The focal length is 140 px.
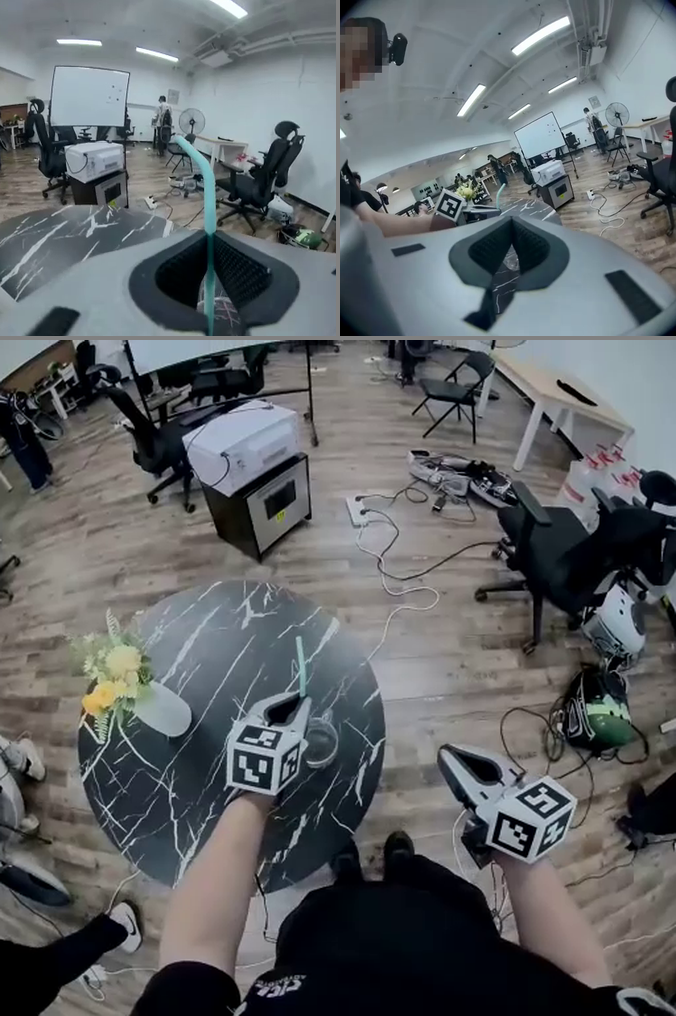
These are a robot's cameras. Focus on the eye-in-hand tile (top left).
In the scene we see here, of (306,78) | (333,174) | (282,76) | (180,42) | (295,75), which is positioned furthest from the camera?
(180,42)

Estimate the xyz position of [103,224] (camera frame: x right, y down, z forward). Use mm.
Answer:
(-195, 163, 391)

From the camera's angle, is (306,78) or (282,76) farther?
(282,76)

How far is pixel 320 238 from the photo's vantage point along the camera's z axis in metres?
0.67

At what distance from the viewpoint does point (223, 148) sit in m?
3.65

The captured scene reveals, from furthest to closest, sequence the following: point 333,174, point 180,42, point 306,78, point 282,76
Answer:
point 180,42, point 282,76, point 306,78, point 333,174

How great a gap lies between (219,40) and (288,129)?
10.619 feet

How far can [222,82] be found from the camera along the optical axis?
3.43 metres

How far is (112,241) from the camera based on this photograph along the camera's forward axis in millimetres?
337

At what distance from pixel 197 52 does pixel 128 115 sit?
3.22 meters

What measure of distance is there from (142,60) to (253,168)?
521.4 cm

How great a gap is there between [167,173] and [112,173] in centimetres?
150.7

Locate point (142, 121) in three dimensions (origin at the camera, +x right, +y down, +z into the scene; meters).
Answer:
(-1.052, -1.801, 5.327)

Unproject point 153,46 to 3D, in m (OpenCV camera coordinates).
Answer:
(-0.697, -3.872, 3.623)

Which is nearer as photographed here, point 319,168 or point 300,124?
point 319,168

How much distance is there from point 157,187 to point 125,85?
1.74 meters

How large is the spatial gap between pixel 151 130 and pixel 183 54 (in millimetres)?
3082

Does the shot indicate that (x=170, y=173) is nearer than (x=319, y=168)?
No

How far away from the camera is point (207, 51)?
278.3cm

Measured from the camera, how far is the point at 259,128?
2418 mm

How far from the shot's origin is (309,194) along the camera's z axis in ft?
4.83

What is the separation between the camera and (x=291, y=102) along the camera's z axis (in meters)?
1.67

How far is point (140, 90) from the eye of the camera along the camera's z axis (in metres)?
4.78
